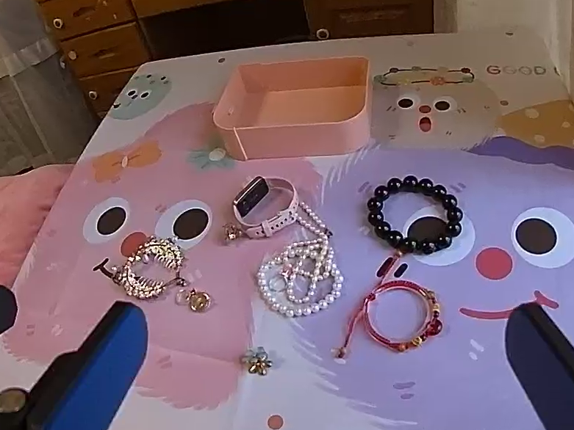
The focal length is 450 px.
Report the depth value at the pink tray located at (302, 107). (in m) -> 0.564 metres
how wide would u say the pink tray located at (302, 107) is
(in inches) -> 7.4 inches
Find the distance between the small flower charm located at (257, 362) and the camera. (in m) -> 0.346 metres
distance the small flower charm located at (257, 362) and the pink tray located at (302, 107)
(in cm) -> 32.7 centimetres
